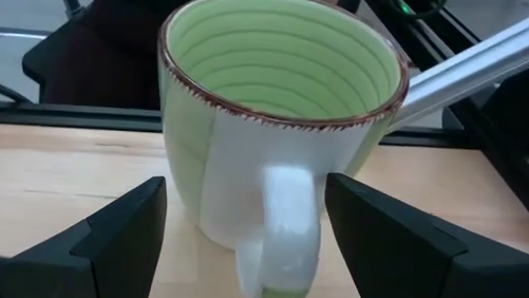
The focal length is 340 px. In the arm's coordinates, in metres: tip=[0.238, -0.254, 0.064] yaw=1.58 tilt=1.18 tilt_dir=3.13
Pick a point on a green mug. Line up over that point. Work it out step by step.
Green mug: pixel (279, 127)
Spot straight below the gripper: (228, 290)
Offset right in the image ~ 0.008 m
Offset up in the image ~ 0.008 m
Image right, in the arm's axes = (cos(yaw), sin(yaw)) = (cos(1.58), sin(1.58)) = (-0.009, 1.000)
Image up, in the arm's axes = (-sin(yaw), cos(yaw)) = (-1.000, -0.009)
Move = offset right * image right + offset up * image up = 0.008 * (-0.009, 1.000) + 0.008 * (-1.000, -0.009) = (-0.008, 0.008) m
Goal = tip + move = (0.238, -0.254) + (-0.008, 0.008) = (0.230, -0.246) m
Distance to move = sqrt((-0.008)**2 + 0.008**2) = 0.011 m
Lined up before moving (within 0.02 m)? 0.011 < 0.02, so yes
